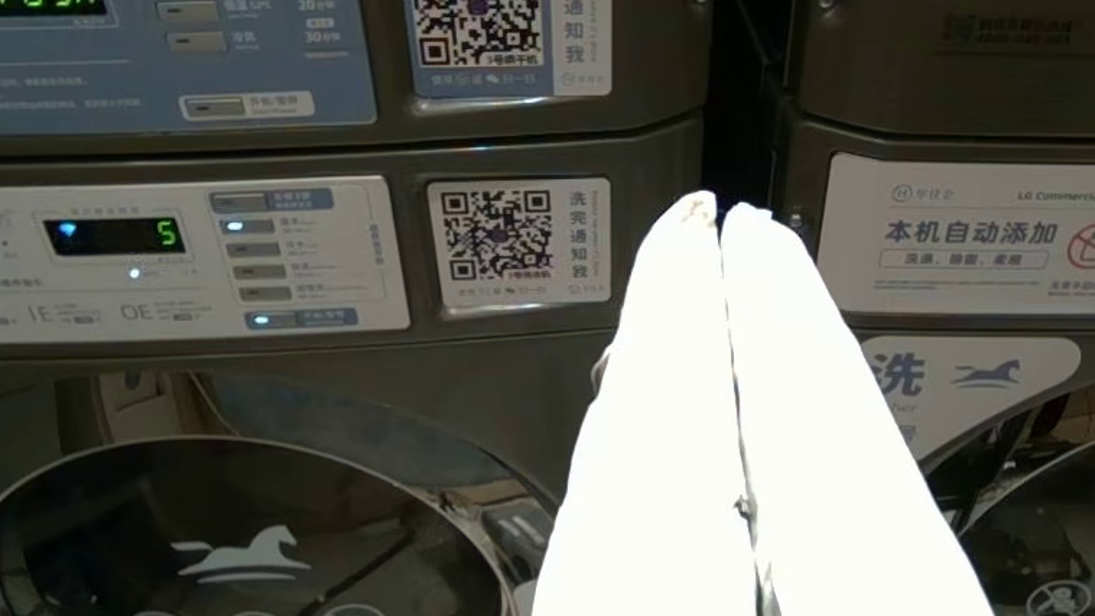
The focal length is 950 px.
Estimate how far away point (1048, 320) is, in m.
0.596
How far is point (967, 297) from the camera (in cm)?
58.5
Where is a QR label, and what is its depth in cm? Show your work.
Location: (525, 230)
Endpoints: (437, 247), (608, 241)
Size in pixels = sqrt((608 - 437)^2 + (247 - 241)^2) = 171 px
Physical size ≈ 9.9 cm
Distance from the camera = focal length * physical size / size in pixels = 950 * 9.9 / 171 = 55.0 cm
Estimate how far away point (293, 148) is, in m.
0.498
